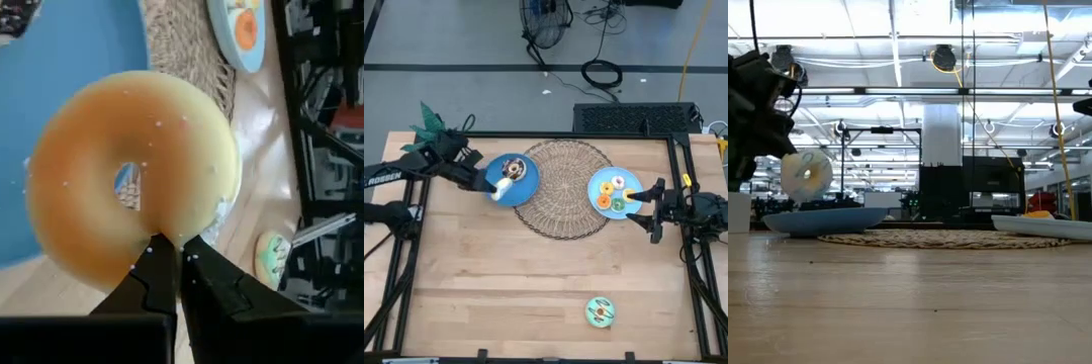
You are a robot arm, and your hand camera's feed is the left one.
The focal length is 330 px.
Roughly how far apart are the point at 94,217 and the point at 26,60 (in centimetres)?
11.3

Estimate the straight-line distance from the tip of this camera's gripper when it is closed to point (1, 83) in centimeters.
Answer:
12.1

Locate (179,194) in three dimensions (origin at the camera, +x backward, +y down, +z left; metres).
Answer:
(-0.099, 0.004, 0.001)

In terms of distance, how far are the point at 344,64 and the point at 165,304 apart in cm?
65.1

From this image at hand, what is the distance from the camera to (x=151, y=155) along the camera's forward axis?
0.336ft

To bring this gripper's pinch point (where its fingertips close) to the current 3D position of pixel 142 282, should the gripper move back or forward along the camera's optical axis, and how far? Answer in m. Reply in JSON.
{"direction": "back", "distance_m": 0.040}

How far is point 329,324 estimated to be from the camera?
3.7 cm

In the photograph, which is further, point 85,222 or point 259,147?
point 259,147

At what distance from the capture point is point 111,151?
107 mm

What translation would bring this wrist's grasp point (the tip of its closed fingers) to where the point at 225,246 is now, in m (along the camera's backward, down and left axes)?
(-0.316, 0.062, -0.057)

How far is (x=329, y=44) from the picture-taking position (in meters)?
0.603

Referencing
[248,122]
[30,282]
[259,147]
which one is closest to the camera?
[30,282]

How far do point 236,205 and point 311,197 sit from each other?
0.402m

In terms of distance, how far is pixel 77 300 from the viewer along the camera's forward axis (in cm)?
21.5

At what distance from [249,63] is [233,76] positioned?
2.6 cm

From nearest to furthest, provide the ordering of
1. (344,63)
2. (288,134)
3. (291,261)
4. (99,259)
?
(99,259), (344,63), (288,134), (291,261)

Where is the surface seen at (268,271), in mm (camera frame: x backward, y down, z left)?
(-504, 134, -126)

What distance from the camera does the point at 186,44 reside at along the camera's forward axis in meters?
0.325

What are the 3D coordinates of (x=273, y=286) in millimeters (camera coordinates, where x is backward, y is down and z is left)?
(-520, 161, -138)

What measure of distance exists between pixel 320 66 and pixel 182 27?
1.303 feet

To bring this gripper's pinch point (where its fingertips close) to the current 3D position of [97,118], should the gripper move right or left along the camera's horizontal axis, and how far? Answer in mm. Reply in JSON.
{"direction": "left", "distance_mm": 24}

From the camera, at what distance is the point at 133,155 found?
0.350ft

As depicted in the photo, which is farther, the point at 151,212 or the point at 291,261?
the point at 291,261

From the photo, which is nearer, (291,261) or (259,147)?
(259,147)

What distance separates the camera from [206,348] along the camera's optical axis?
0.073 metres

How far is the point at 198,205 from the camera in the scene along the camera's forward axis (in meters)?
0.098

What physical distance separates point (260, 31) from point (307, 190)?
427 millimetres
